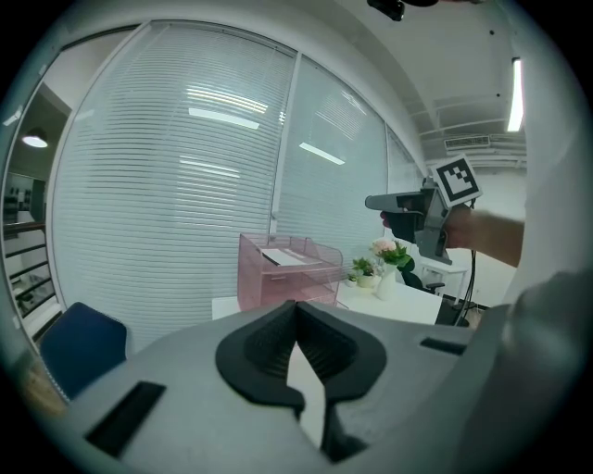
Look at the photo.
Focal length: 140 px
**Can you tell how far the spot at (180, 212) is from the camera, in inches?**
17 inches

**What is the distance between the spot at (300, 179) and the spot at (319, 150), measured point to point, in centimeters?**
24 centimeters

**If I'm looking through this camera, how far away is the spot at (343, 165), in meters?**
0.84 meters

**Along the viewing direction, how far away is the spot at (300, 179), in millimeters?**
697 millimeters

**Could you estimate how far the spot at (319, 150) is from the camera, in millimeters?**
737 millimeters

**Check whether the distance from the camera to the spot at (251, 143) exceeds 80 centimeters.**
no

